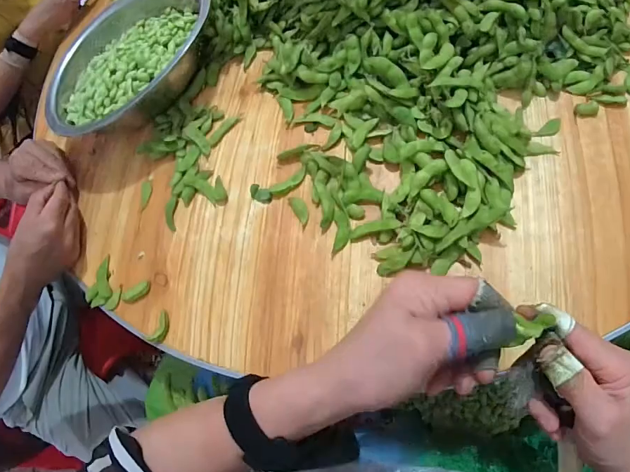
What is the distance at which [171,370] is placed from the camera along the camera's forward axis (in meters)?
0.537

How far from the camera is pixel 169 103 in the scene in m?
0.470

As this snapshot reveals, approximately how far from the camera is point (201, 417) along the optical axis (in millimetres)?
255

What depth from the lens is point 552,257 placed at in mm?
335

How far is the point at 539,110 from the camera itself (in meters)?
0.381

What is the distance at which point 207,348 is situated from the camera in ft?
1.261

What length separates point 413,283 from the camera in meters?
0.241

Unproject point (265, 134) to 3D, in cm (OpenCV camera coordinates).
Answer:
(-5.4, -10.6, 44.4)

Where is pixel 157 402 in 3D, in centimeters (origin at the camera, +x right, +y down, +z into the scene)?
(-21.6, 20.7, 51.3)

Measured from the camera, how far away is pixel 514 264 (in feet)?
1.122

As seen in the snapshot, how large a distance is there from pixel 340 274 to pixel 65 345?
0.613 meters

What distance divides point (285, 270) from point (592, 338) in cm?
26.1

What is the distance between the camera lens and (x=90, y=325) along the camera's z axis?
80.3 centimetres

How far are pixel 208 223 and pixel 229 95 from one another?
0.158m

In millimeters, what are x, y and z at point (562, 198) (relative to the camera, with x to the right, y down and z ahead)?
(223, -41, 348)
